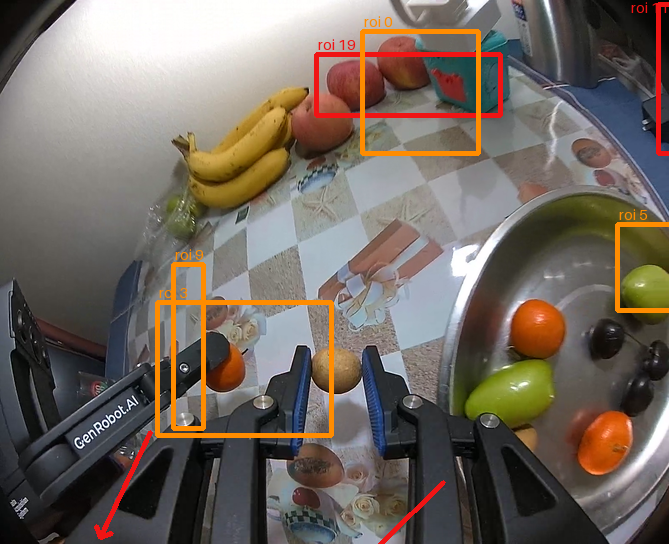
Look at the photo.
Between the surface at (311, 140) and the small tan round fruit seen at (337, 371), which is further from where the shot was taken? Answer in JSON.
{"answer": "surface at (311, 140)"}

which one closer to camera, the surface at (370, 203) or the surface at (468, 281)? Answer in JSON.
{"answer": "surface at (468, 281)"}

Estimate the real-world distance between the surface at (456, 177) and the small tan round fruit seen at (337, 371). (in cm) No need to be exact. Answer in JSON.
{"answer_cm": 18}

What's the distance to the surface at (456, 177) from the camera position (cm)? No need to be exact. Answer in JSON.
{"answer_cm": 19}

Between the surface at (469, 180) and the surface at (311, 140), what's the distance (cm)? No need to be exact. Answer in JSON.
{"answer_cm": 18}

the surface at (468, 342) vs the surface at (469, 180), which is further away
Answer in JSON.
{"answer": "surface at (469, 180)"}

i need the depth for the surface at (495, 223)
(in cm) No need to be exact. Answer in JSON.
{"answer_cm": 16}

